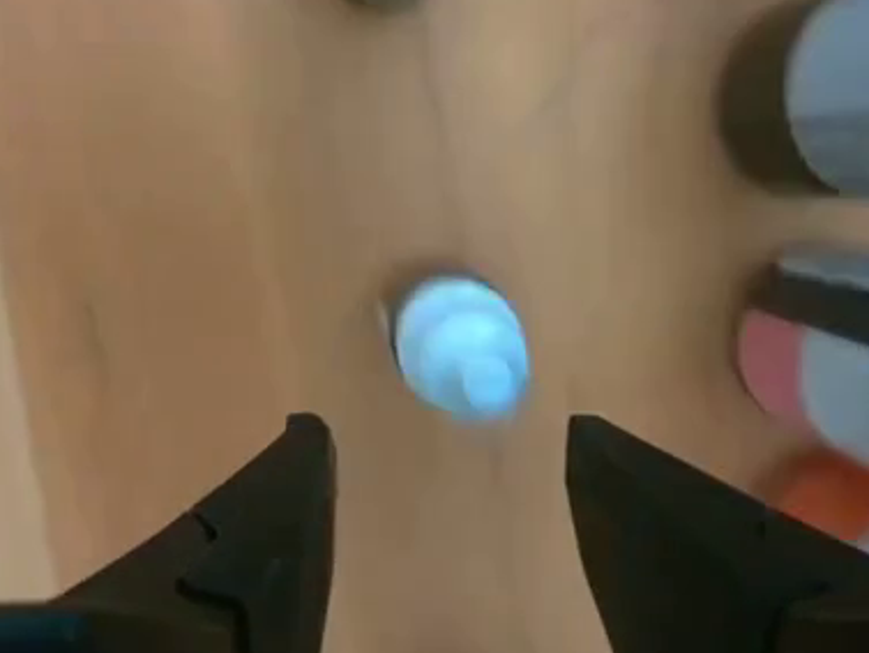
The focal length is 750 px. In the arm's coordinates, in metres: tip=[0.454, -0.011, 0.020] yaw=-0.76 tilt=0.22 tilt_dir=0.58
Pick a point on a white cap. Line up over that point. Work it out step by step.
White cap: pixel (457, 324)
Where the gripper would land: (432, 395)
Offset right in the image ≈ 0.001 m
Offset up in the image ≈ 0.016 m
Image right, in the arm's axes = (cos(yaw), sin(yaw)) = (cos(-0.76), sin(-0.76)) = (0.725, -0.689)
Image up, in the arm's axes = (-sin(yaw), cos(yaw)) = (0.689, 0.725)
Move = offset right × image right + offset up × image up = 0.001 × (0.725, -0.689) + 0.016 × (0.689, 0.725) = (0.012, 0.011) m
New position = tip + move = (0.454, -0.011) + (0.012, 0.011) = (0.466, 0.000) m
Distance to move = √(0.012² + 0.011²) = 0.016 m
Lined up before moving (within 0.02 m)? 0.016 < 0.02, so yes
